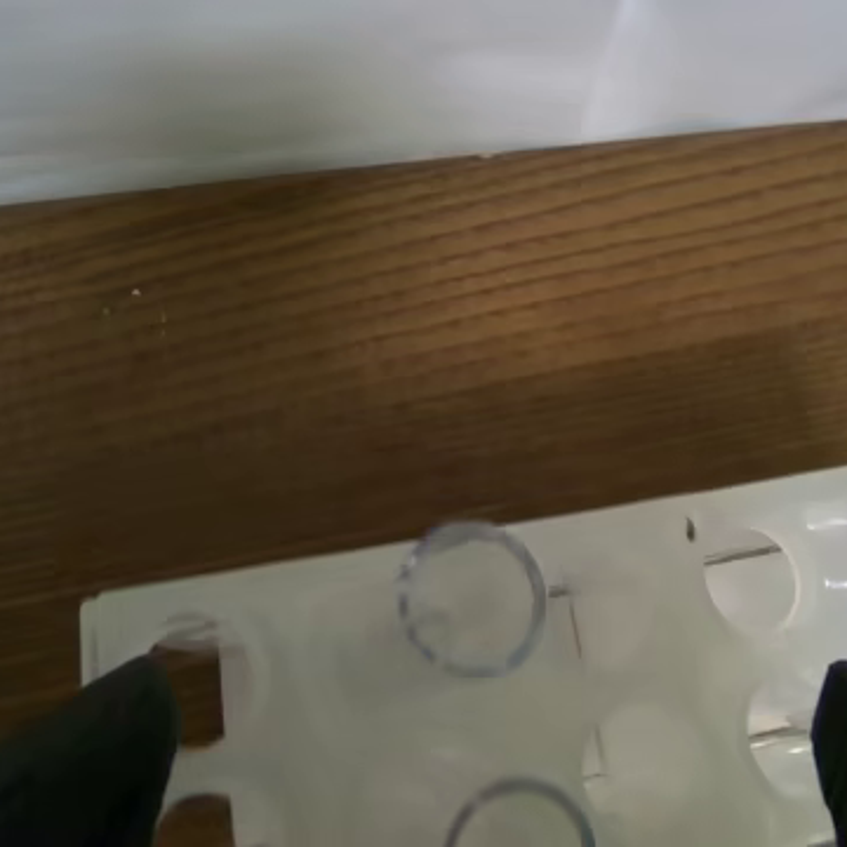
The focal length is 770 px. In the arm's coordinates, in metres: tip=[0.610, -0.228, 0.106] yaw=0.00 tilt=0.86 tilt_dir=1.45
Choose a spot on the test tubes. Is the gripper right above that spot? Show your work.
Test tubes: at (469, 596)
Spot straight below the gripper: (482, 710)
Offset right in the picture ≈ -0.002 m
Offset up in the picture ≈ 0.016 m
Picture right, in the arm's axes = (cos(yaw), sin(yaw)) = (cos(0.00), sin(0.00)) = (1.000, 0.000)
Picture up, in the arm's axes = (-sin(yaw), cos(yaw)) = (0.000, 1.000)
Move = offset right × picture right + offset up × picture up = -0.002 × (1.000, 0.000) + 0.016 × (0.000, 1.000) = (-0.002, 0.016) m
Target = tip + move = (0.610, -0.228) + (-0.002, 0.016) = (0.608, -0.212) m
Length of the move = √((-0.002)² + 0.016²) = 0.016 m
Lined up (within 0.02 m)? 0.016 < 0.02, so yes
